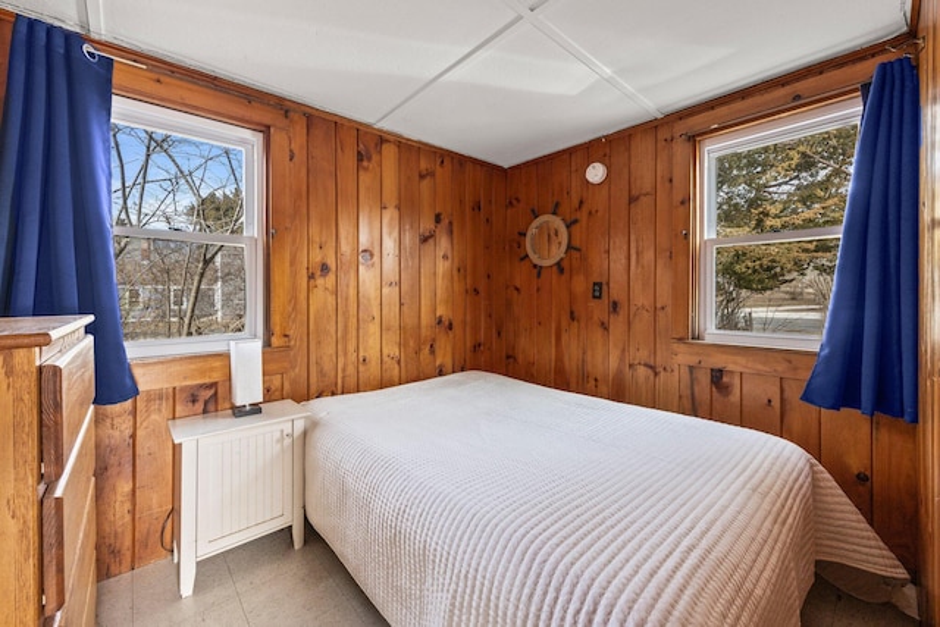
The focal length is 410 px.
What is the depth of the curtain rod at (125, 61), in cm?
158.4
